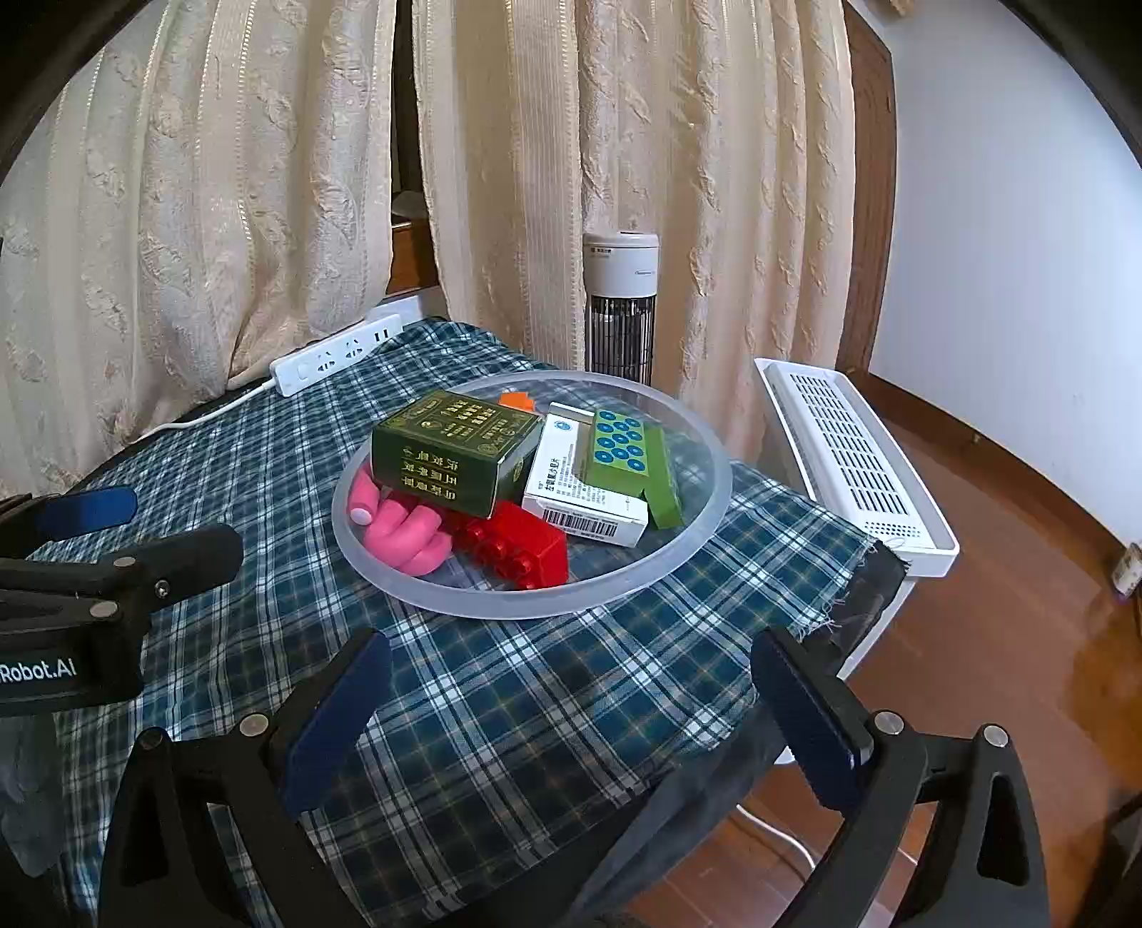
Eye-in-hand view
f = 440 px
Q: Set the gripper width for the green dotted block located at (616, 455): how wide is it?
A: 32 millimetres
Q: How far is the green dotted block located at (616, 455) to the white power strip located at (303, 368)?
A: 430 millimetres
